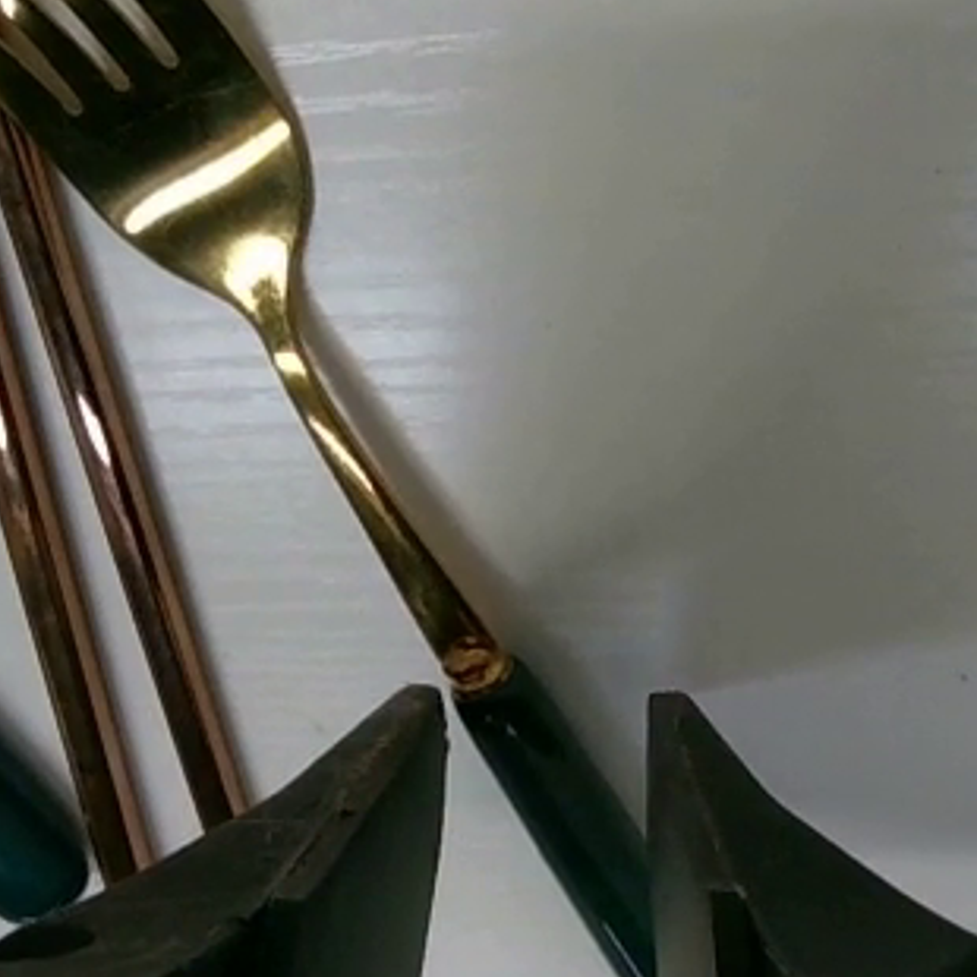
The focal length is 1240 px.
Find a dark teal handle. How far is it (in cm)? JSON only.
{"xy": [594, 843], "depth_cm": 16.3}
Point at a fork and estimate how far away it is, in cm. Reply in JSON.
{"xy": [124, 77], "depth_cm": 11.4}
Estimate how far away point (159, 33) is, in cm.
11.1
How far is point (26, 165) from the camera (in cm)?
12.0
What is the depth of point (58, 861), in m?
0.178
